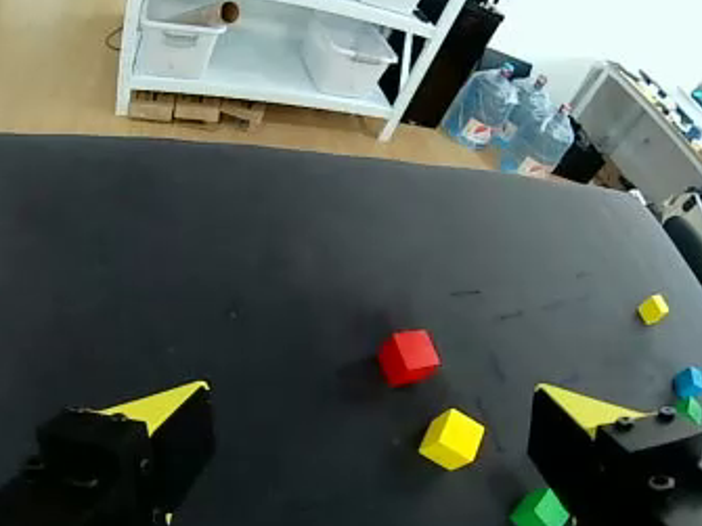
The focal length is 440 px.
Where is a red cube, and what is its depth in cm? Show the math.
Pixel: (407, 357)
Edges: (383, 366), (433, 346)
Size in pixels = √((433 − 383)² + (366 − 346)²) = 54 px
Actual size ≈ 3.9 cm
Distance from the camera = focal length × actual size / size in pixels = 440 × 3.9 / 54 = 31.8 cm
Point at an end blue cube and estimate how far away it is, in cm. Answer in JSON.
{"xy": [688, 386], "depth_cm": 42.9}
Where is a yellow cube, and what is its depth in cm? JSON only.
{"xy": [455, 434], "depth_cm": 26.9}
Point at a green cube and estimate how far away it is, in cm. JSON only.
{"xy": [539, 514], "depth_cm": 24.5}
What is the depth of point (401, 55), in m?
1.79
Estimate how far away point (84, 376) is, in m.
0.22
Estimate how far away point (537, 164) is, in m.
2.01
